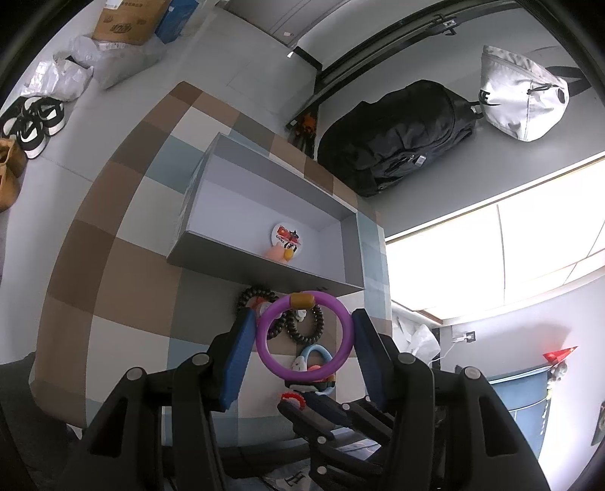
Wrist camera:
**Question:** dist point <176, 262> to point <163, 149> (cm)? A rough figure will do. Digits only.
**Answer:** 12

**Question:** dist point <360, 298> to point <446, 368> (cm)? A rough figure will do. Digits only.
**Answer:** 179

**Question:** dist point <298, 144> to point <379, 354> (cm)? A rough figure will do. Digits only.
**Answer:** 115

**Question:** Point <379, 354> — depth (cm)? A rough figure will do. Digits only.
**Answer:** 8

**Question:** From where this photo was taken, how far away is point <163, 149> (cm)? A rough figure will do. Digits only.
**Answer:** 18

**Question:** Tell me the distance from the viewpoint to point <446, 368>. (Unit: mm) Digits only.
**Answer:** 1470

